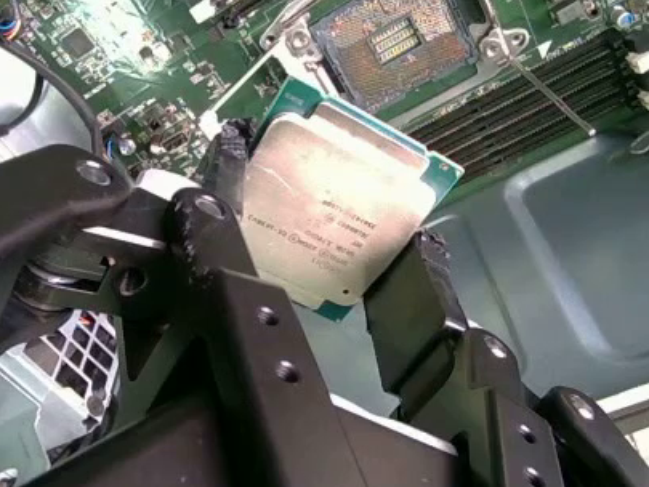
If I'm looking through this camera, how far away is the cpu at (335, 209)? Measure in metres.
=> 0.145 metres or so.
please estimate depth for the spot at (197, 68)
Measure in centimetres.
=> Approximately 28.6 centimetres.
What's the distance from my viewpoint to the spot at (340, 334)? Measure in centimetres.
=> Maybe 30.3 centimetres.
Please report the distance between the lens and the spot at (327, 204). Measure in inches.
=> Looks like 5.7 inches.
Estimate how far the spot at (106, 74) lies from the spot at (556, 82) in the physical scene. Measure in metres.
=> My estimate is 0.207 metres.
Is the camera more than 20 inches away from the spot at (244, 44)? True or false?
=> false
